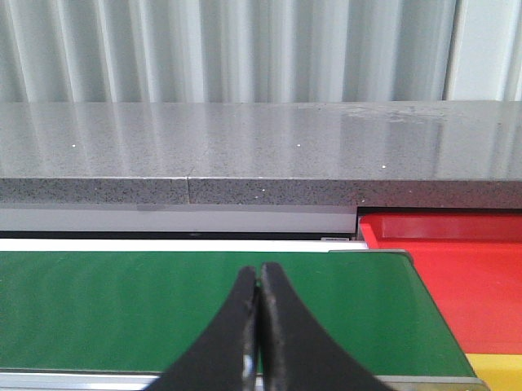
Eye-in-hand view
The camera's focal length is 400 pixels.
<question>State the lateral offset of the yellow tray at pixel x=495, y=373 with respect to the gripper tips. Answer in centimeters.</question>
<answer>17.3 centimetres to the right</answer>
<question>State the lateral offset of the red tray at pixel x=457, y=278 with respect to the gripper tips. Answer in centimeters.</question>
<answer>22.1 centimetres to the right</answer>
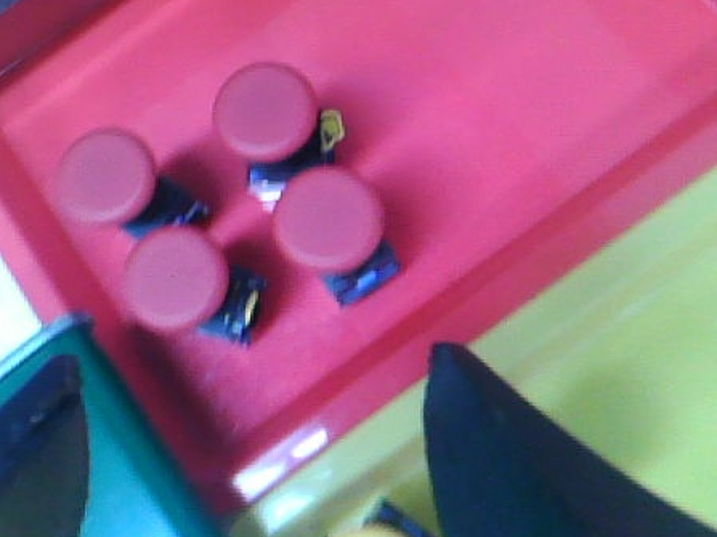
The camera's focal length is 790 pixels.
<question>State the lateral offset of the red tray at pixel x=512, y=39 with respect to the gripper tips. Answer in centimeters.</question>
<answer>10.8 centimetres to the right</answer>
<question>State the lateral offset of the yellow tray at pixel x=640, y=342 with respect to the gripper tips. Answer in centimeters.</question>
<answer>14.4 centimetres to the right</answer>
